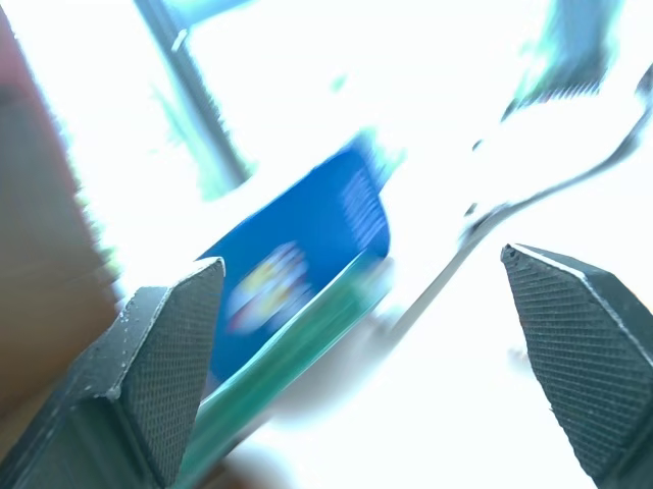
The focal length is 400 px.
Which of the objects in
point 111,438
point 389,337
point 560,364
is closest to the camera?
point 111,438

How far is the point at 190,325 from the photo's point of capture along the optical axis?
80mm

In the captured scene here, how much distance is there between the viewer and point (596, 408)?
0.07m

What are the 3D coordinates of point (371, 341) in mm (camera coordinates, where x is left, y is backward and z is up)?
(-46, -412, -98)

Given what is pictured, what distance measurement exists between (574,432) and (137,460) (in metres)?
0.08

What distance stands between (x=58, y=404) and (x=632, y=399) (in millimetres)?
85

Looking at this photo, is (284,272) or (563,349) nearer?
(563,349)

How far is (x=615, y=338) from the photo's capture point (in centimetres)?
6.4

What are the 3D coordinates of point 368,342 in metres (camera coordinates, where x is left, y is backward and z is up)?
(-0.043, -0.413, -0.099)

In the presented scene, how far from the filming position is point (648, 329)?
63 mm

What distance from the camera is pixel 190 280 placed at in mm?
82

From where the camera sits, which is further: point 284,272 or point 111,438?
point 284,272

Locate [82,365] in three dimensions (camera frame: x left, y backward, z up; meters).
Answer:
(0.038, -0.061, -0.018)

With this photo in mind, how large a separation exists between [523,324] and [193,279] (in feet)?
0.25

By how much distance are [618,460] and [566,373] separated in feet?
0.06

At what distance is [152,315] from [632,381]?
77mm

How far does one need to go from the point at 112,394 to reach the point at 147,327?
12 mm

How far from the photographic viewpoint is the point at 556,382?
0.271 ft

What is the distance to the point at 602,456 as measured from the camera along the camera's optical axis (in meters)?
0.07

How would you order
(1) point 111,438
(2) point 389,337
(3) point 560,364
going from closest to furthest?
(1) point 111,438, (3) point 560,364, (2) point 389,337

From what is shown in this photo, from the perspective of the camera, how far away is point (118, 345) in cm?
6.3

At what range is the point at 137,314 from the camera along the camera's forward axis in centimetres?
6.9
